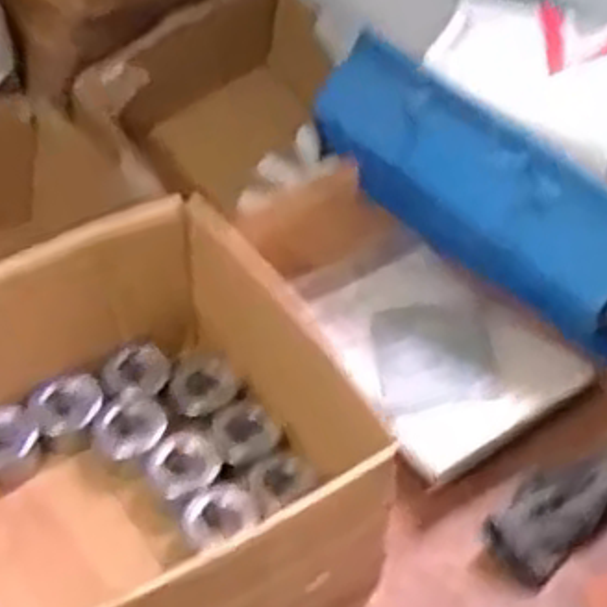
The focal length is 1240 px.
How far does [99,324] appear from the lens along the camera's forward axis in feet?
3.455

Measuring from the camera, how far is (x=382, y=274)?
47.70 inches

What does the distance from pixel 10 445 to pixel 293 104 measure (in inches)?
28.64

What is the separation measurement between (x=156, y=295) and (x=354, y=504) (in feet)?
0.924

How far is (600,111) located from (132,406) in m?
0.497

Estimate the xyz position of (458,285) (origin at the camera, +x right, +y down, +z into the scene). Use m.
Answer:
(0.145, -0.015, 1.181)

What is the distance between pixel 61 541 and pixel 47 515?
28mm

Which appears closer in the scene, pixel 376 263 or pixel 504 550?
pixel 504 550

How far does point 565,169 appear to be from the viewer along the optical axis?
104.2 centimetres

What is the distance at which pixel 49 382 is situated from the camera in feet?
3.479

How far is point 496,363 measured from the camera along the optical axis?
1111 millimetres

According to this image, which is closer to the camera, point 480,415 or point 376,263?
point 480,415

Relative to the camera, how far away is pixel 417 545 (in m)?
1.016

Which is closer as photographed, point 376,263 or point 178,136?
point 376,263

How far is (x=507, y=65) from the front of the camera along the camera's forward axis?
119.5 centimetres

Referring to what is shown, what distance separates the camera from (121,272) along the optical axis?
40.70 inches

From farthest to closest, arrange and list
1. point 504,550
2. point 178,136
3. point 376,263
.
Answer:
point 178,136 > point 376,263 > point 504,550

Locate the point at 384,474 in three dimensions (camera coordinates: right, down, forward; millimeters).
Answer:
(57, 121, 870)

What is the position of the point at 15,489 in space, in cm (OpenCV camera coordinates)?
(-24.3, 15.6, 102.8)

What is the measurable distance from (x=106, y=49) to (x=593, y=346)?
0.683 m

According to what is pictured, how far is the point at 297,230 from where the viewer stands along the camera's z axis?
130.9 centimetres

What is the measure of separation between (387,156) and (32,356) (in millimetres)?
353

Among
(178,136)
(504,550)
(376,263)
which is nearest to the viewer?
(504,550)
